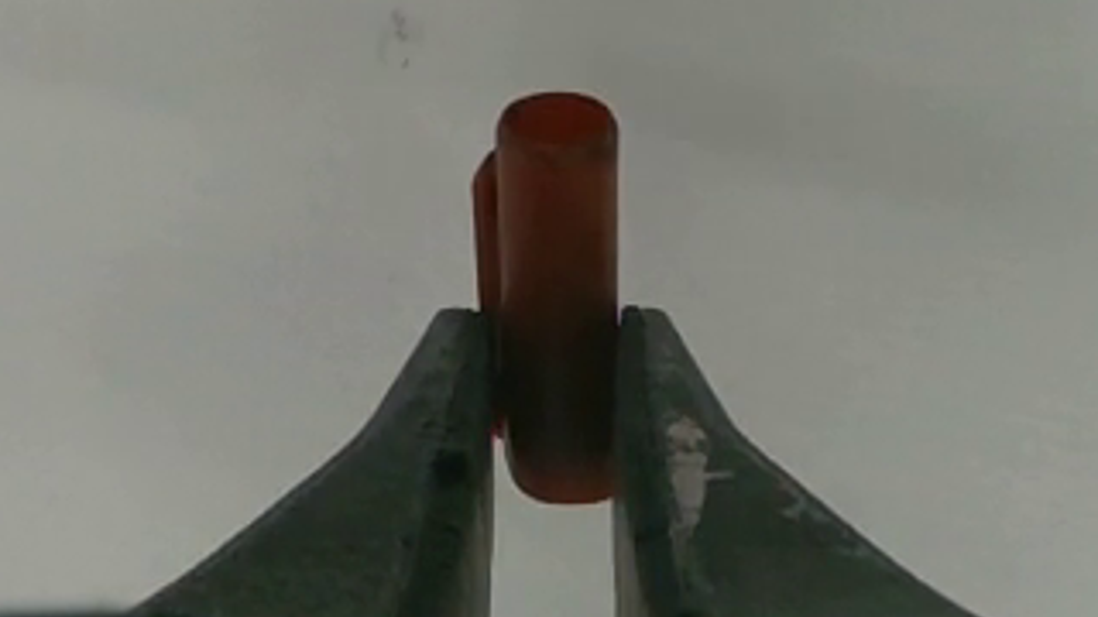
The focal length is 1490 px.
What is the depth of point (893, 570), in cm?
8.1
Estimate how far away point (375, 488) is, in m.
0.10
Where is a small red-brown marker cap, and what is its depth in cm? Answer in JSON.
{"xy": [554, 241], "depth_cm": 13.4}
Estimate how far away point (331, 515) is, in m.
0.09
